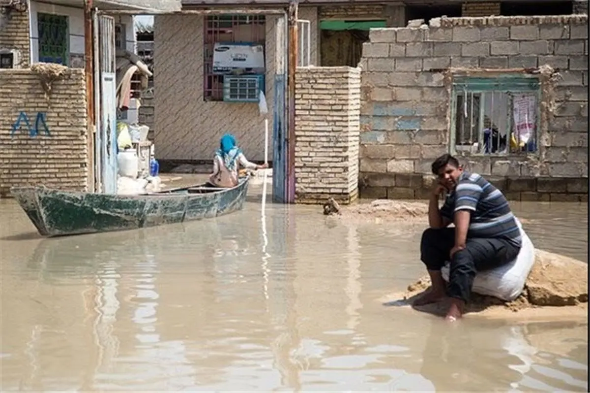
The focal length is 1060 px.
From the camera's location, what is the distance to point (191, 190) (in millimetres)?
15086

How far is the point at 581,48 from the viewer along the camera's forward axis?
1630 centimetres

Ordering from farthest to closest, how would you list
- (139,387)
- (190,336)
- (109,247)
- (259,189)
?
(259,189) > (109,247) > (190,336) > (139,387)

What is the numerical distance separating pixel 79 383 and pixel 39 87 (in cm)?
1017

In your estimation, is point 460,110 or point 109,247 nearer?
point 109,247

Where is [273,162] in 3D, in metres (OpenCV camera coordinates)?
(-0.35, -0.55, 17.16)

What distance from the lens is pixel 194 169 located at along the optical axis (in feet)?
75.0

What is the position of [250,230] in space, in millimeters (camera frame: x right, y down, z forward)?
(-574, 434, 13727)

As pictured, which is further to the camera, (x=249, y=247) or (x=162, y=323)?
(x=249, y=247)

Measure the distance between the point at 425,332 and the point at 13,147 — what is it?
988 centimetres

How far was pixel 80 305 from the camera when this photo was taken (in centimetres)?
880

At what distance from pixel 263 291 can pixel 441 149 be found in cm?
793

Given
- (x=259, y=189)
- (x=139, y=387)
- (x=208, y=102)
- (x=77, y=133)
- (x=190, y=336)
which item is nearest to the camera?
(x=139, y=387)

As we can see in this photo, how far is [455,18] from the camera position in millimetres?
16562

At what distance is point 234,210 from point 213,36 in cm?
830

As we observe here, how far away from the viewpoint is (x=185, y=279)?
998 cm

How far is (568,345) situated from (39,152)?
10.5 m

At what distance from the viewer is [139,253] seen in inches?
457

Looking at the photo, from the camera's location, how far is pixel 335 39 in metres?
23.8

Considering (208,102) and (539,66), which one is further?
(208,102)

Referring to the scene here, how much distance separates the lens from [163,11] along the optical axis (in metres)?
20.3

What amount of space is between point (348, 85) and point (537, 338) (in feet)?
28.9

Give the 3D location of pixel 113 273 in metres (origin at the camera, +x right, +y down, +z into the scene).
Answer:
(-1.77, 0.75, 10.37)
